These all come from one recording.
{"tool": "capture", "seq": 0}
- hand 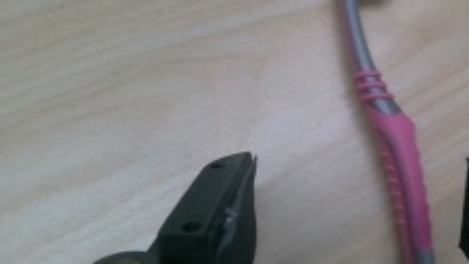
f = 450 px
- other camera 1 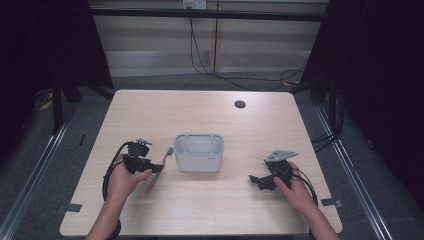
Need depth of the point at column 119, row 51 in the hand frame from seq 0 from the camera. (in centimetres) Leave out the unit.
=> 13.7
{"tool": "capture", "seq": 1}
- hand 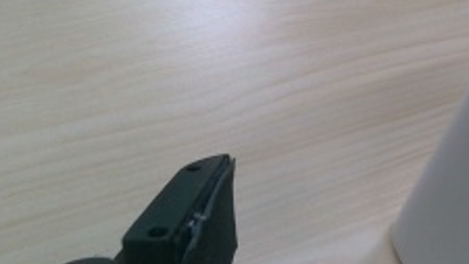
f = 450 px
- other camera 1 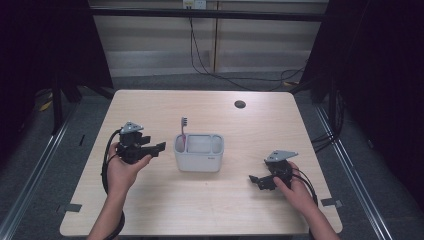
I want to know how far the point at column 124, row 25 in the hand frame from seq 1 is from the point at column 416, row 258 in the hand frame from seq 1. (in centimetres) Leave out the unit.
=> 21.9
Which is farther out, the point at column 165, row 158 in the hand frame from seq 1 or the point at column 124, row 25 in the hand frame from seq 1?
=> point at column 124, row 25 in the hand frame from seq 1
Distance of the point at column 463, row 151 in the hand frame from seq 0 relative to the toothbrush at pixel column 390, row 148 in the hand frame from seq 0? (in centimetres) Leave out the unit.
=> 2.7
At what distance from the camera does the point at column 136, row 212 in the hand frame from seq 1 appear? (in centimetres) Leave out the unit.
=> 21.8
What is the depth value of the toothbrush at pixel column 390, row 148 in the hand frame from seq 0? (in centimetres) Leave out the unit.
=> 11.8
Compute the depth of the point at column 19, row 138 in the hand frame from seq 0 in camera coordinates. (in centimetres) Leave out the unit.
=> 13.1
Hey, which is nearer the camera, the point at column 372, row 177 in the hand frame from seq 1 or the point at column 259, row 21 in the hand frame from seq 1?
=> point at column 372, row 177 in the hand frame from seq 1
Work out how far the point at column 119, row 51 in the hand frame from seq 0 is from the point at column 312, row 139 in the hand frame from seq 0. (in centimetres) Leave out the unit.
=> 6.0
